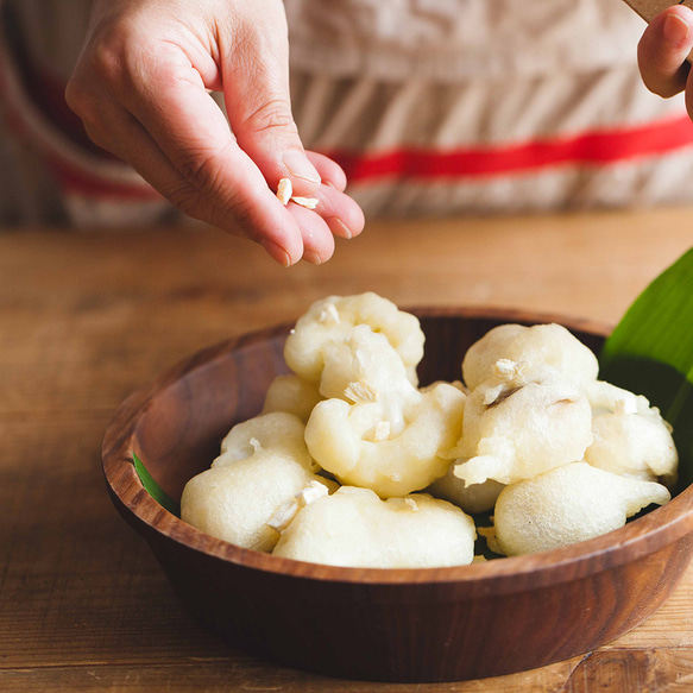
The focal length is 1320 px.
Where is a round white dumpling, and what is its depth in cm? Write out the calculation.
Pixel: (378, 531)
Opposite edges: (285, 531), (473, 534)
Size in pixels = √((473 − 285)² + (534 − 531)²) = 188 px
True size ≈ 5.8 cm
Distance = focal length × true size ÷ size in pixels = 1320 × 5.8 ÷ 188 = 40.7 cm
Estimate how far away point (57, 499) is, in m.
0.53
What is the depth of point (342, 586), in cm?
37.7
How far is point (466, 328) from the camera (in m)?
0.52
